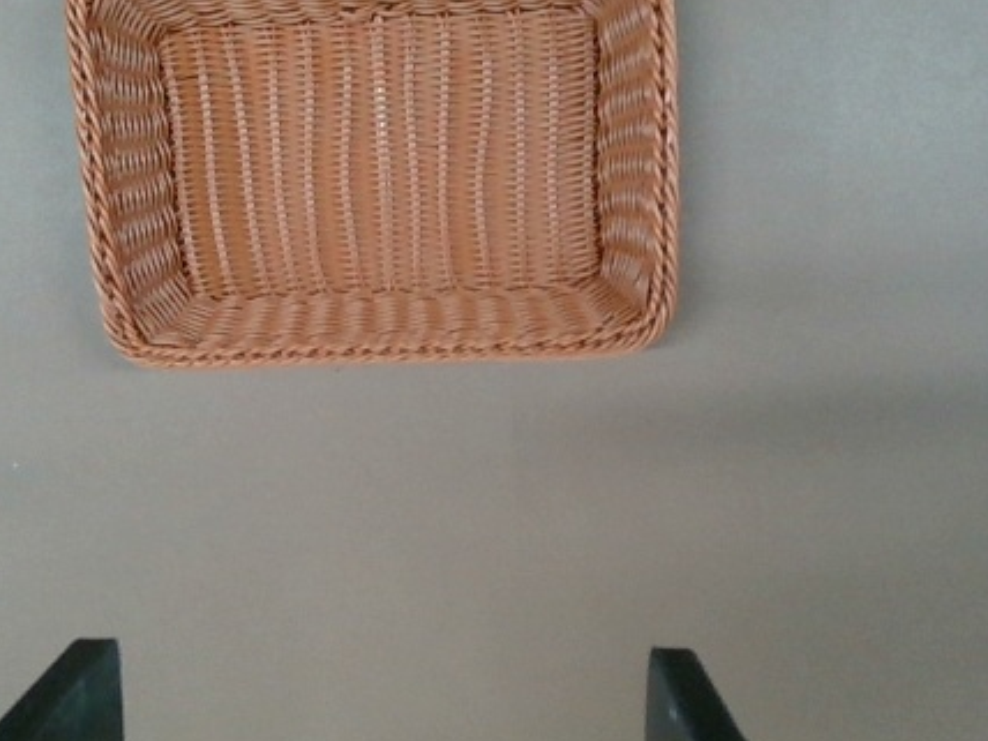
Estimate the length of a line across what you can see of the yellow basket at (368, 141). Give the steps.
Real size ≈ 34.4 cm
Edges: (81, 156), (674, 133)
Apparent size = √((674 − 81)² + (156 − 133)²) = 593 px
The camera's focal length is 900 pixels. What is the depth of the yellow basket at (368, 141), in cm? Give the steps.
Depth = focal length × real size ÷ apparent size = 900 × 34.4 ÷ 593 = 52.2 cm
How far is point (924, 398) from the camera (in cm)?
59.7
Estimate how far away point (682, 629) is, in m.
0.63
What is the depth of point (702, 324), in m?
0.59
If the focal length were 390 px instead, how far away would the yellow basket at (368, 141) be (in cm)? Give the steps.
Depth = focal length × real size ÷ apparent size = 390 × 34.4 ÷ 593 = 22.6 cm
